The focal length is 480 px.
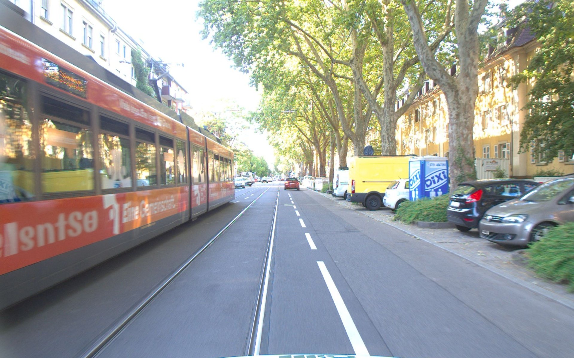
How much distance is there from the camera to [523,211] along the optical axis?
1003cm

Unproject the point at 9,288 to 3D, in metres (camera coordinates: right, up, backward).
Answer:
(-2.72, -1.03, -4.65)

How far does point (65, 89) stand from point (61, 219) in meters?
1.60

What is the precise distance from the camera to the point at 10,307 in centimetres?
467

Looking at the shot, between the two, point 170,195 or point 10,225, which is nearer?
point 10,225

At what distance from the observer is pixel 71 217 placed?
6044mm

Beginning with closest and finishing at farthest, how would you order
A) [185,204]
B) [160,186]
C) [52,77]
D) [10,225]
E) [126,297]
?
1. [10,225]
2. [52,77]
3. [126,297]
4. [160,186]
5. [185,204]

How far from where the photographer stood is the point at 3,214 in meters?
4.56

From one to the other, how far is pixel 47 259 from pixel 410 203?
44.6 feet

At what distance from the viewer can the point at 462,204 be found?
1278 cm

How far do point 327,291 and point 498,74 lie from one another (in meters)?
36.6

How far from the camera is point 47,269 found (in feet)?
17.7

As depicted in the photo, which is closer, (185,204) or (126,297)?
(126,297)

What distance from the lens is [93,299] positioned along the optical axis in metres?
6.32

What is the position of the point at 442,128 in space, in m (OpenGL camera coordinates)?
(16.15, 4.90, -51.59)

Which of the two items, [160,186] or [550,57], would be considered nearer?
[160,186]

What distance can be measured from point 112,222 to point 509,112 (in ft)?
115

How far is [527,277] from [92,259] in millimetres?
6694

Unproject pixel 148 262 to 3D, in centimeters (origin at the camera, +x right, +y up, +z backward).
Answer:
(-266, -153, -898)

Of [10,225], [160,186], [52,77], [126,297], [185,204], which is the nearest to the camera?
[10,225]

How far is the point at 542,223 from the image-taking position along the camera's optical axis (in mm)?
9984

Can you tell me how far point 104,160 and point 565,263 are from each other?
23.2 ft

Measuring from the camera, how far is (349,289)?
6.73 m
